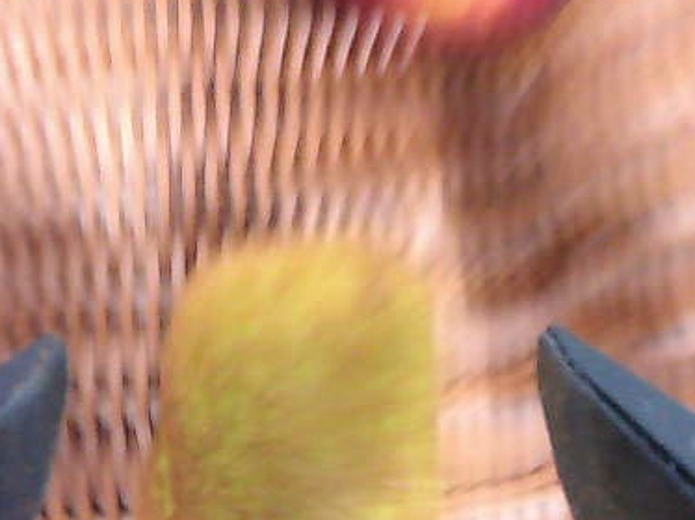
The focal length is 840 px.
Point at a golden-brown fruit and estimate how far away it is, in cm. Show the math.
Pixel: (296, 420)
Edges: (158, 417), (437, 417)
Span in pixels = 437 - 158 = 279 px
Actual span ~ 4.7 cm
Distance from the camera = focal length * actual span / span in pixels = 840 * 4.7 / 279 = 14.2 cm
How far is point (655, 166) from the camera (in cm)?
16.6
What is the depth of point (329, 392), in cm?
13.7
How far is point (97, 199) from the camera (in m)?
0.19
